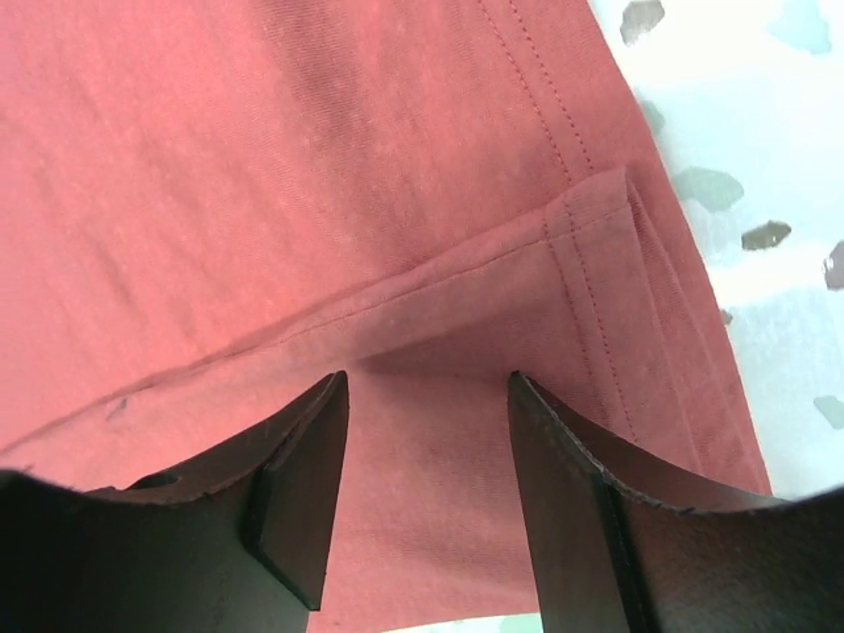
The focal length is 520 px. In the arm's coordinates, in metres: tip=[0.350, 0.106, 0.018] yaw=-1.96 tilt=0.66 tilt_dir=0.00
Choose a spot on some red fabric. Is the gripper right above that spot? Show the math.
Red fabric: at (265, 197)
Spot straight below the gripper: (434, 378)
Offset right in the picture: about -0.054 m
Offset up in the picture: about 0.052 m
Picture right, in the arm's axes = (cos(yaw), sin(yaw)) = (cos(-1.96), sin(-1.96)) = (-0.379, -0.925)
Picture up, in the arm's axes = (-sin(yaw), cos(yaw)) = (0.925, -0.379)
Move = offset right * picture right + offset up * picture up = -0.054 * (-0.379, -0.925) + 0.052 * (0.925, -0.379) = (0.069, 0.030) m
New position = tip + move = (0.350, 0.106) + (0.069, 0.030) = (0.419, 0.136) m
Length of the move = sqrt(0.069^2 + 0.030^2) = 0.075 m
Lined up (within 0.02 m)? 0.075 >= 0.02, so no
